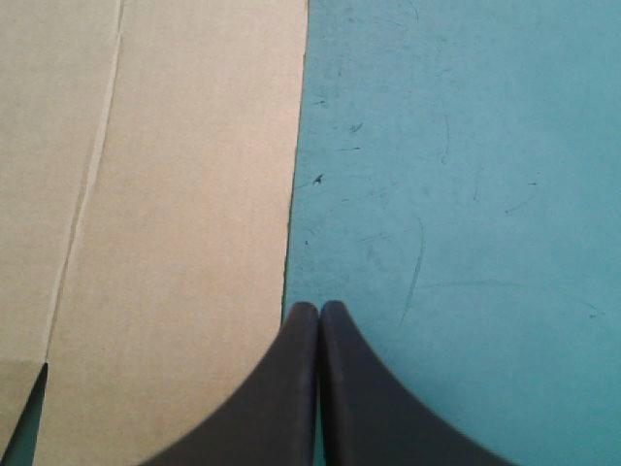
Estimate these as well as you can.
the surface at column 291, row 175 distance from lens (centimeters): 23.5
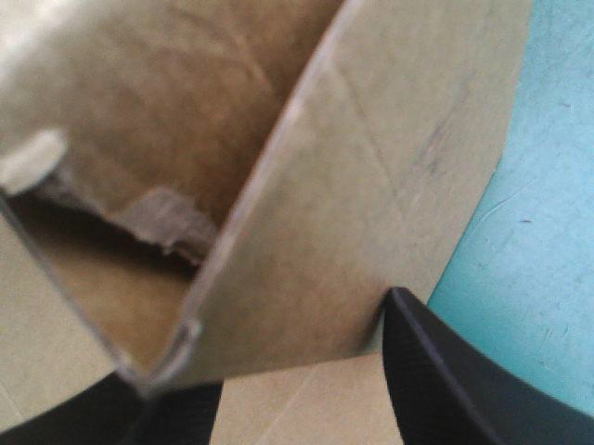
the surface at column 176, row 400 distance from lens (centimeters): 7.9
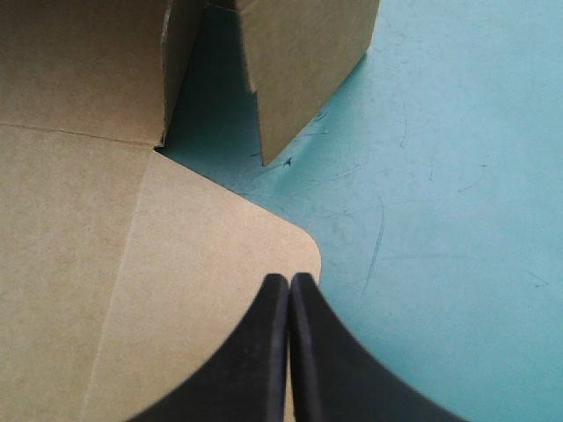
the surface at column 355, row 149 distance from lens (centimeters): 23.7
